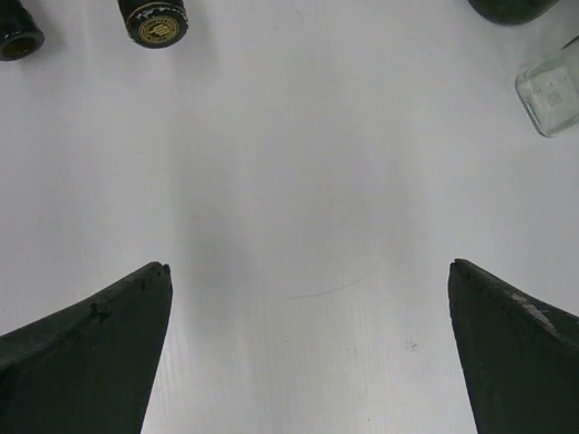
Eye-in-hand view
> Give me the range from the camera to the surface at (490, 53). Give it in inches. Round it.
14
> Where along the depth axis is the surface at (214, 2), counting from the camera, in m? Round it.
0.32
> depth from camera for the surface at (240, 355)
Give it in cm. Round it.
29
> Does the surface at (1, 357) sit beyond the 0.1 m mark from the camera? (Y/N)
N.
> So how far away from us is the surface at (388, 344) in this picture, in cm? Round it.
31
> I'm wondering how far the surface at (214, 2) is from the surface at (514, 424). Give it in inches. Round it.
12
